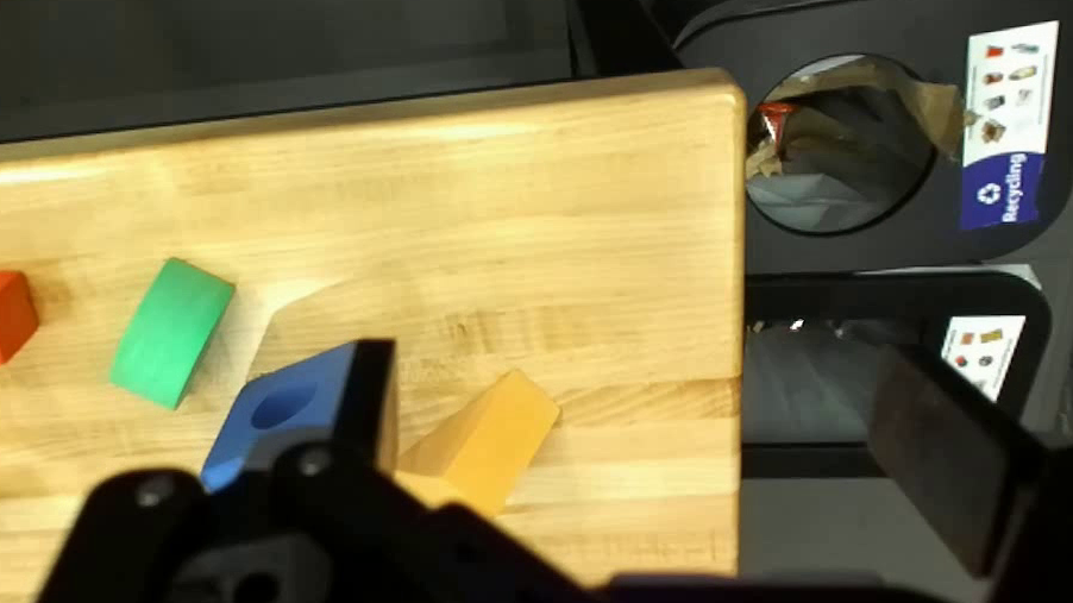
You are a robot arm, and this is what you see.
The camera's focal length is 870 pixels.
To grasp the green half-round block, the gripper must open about 38 millimeters.
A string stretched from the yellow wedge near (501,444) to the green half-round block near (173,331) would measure 175 millimeters.
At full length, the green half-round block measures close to 71 millimeters.
